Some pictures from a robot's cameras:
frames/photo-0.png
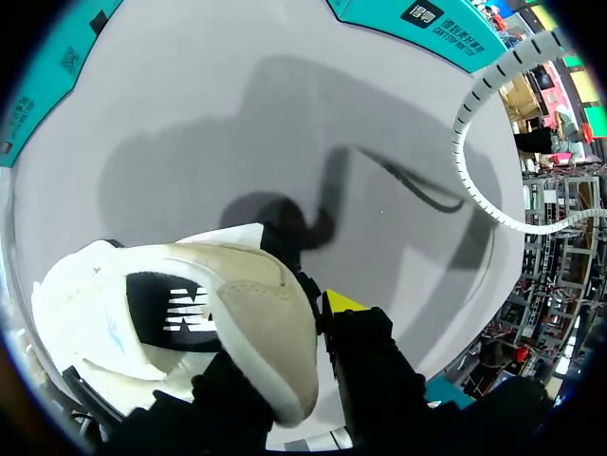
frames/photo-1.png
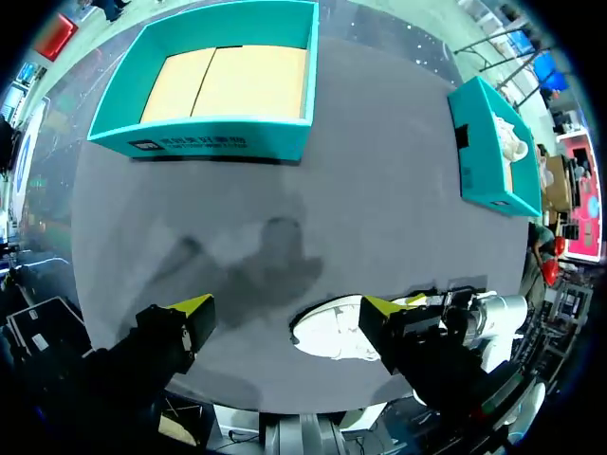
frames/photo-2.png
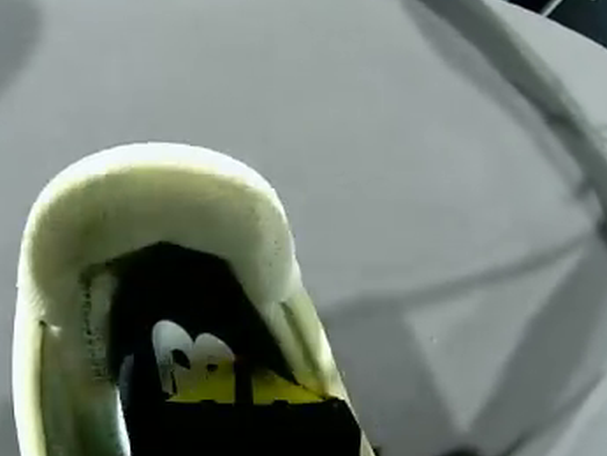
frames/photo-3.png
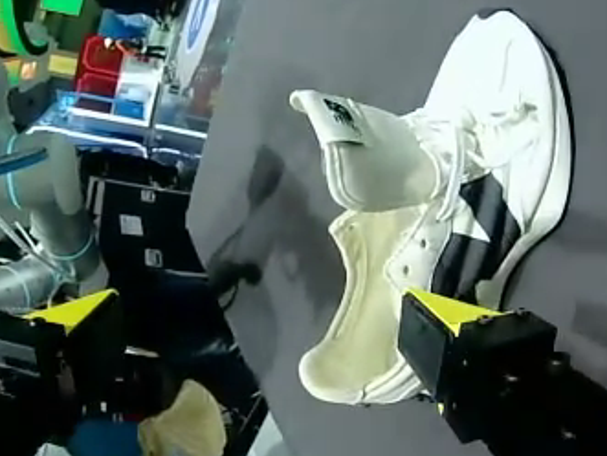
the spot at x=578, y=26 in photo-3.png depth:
195 mm.
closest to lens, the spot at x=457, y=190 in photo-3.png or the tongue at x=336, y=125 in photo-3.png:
The tongue at x=336, y=125 in photo-3.png.
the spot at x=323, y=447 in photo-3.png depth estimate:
408 mm.
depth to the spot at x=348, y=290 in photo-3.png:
270 mm.
